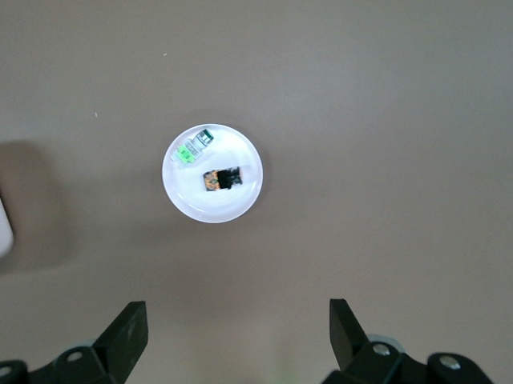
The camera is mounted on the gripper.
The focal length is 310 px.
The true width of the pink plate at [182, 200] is 19 centimetres.
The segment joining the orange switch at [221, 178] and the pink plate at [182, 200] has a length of 9 centimetres.
